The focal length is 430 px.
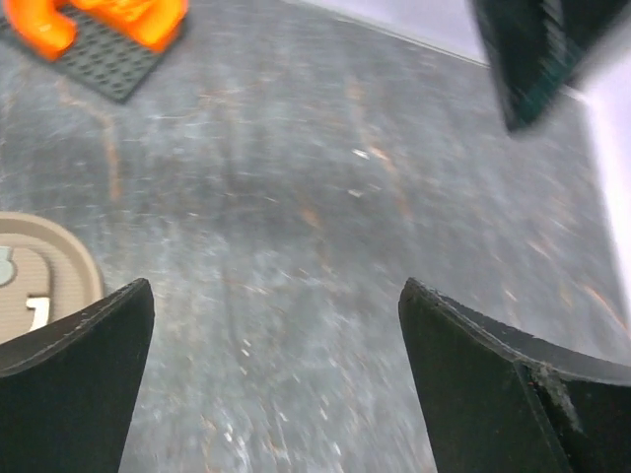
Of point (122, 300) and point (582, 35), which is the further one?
point (582, 35)

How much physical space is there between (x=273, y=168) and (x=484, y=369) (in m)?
0.329

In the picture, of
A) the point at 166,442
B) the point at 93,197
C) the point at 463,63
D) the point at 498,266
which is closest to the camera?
the point at 166,442

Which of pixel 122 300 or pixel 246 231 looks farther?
pixel 246 231

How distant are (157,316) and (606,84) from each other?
65.2 centimetres

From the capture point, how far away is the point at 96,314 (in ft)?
0.336

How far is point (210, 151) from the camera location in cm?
38.2

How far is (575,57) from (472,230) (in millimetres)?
296

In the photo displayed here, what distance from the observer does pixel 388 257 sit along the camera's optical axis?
405 mm

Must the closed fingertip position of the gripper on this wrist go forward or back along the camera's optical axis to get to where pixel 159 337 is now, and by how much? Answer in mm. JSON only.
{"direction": "forward", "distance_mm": 160}

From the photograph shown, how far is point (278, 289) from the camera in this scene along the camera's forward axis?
0.356 m

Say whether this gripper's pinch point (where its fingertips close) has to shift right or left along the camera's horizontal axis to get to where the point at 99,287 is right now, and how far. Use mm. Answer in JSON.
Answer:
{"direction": "left", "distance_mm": 120}

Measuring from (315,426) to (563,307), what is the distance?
0.295 m

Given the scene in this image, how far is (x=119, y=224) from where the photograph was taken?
32.9 cm

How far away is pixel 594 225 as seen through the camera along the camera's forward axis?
0.521 meters

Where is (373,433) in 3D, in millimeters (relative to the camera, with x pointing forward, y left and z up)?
(340, -45, -155)

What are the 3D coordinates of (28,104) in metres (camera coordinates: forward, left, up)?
(0.337, 0.241, 0.111)

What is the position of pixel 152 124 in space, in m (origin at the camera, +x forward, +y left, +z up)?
(0.371, 0.146, 0.100)

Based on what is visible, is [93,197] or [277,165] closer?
[93,197]

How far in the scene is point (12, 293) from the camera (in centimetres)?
23.4

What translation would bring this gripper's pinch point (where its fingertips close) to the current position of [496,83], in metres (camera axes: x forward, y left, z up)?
(0.037, -0.090, 0.082)

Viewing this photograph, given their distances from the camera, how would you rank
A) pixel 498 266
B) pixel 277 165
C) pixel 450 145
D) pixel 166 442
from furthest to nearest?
pixel 450 145 → pixel 498 266 → pixel 277 165 → pixel 166 442

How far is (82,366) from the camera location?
90mm

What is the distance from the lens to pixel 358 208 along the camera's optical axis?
0.414m

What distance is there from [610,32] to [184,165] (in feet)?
0.991

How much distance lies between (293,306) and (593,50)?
0.846 feet

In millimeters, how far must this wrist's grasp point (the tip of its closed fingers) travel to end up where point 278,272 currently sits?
214
